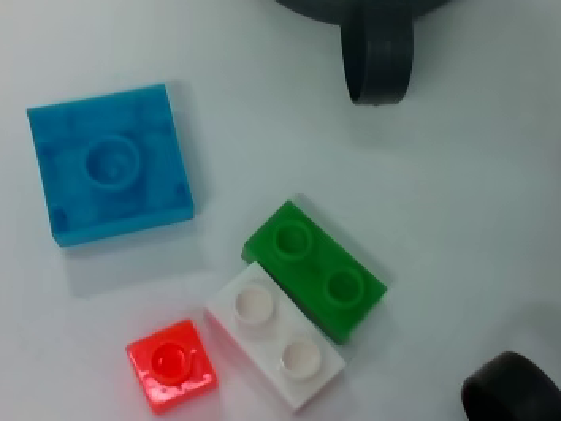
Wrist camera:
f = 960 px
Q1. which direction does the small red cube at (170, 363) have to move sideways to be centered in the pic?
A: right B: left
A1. A: right

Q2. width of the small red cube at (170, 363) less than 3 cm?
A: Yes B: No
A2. A: Yes

